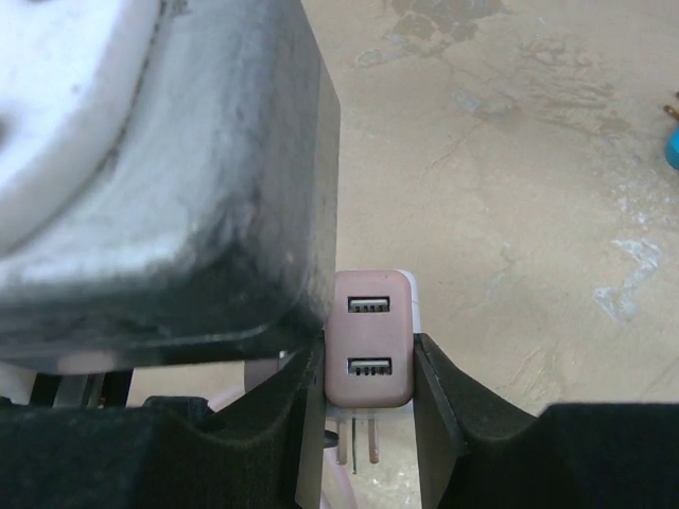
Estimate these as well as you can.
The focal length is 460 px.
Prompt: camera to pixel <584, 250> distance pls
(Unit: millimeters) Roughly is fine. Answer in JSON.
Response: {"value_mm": 297}

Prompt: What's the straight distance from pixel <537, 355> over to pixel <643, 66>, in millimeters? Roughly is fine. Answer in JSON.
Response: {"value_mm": 217}

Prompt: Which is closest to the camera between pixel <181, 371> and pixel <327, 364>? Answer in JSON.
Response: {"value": "pixel <327, 364>"}

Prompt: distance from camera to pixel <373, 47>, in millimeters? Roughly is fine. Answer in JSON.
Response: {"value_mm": 344}

